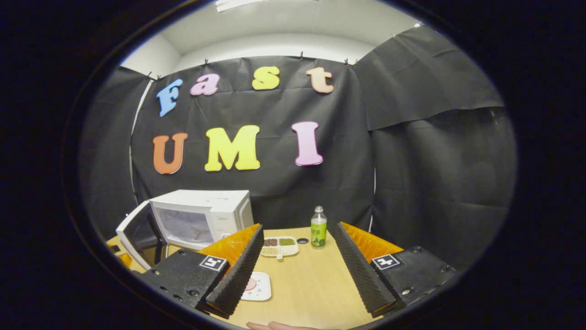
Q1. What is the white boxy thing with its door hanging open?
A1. A microwave oven

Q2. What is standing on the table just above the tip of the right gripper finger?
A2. It is a clear bottle with a green label.

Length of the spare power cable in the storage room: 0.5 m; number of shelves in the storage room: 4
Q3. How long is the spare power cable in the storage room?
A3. The spare power cable is 0.5 m long.

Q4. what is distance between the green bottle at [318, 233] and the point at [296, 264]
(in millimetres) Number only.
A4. 174

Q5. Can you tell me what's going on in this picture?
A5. A fisheye view shows two gripper fingers over a wooden table with a microwave, a bottle and some dishes, in front of black curtains with colorful letters on them.

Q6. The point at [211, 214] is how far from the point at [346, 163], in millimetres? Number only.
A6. 865

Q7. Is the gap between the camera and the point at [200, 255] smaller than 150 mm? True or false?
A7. true

